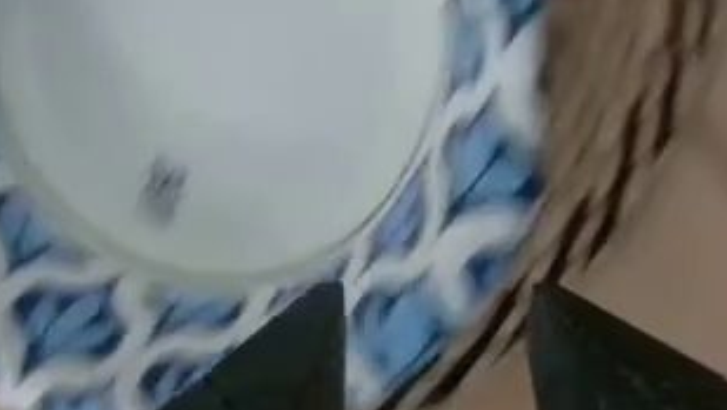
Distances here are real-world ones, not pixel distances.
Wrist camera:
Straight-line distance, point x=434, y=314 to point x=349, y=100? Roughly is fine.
approx. 6 cm

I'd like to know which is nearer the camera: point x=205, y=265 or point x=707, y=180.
point x=707, y=180

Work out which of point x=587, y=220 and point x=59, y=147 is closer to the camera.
point x=587, y=220

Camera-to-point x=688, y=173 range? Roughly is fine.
approx. 17 cm

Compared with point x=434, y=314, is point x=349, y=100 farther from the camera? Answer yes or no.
yes

